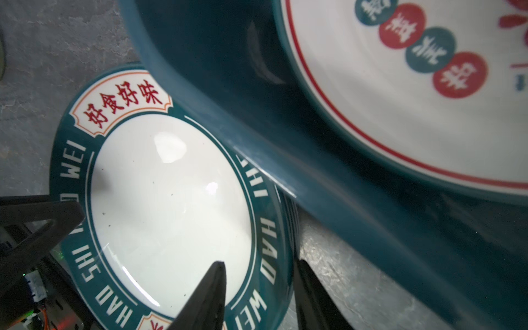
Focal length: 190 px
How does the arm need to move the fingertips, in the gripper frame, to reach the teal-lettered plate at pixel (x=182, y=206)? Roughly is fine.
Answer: Left by 5 centimeters, up by 0 centimeters, forward by 4 centimeters.
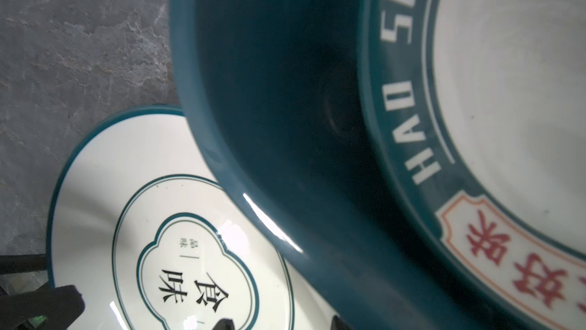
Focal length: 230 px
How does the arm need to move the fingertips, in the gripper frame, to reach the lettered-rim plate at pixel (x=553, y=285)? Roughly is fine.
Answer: Right by 9 centimeters, up by 3 centimeters, back by 1 centimeter.
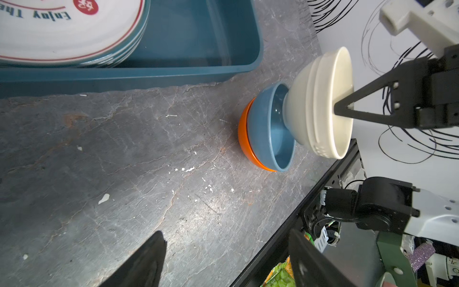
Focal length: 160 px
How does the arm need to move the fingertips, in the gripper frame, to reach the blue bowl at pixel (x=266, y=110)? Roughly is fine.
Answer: Right by 5 centimeters, up by 4 centimeters, forward by 12 centimeters.
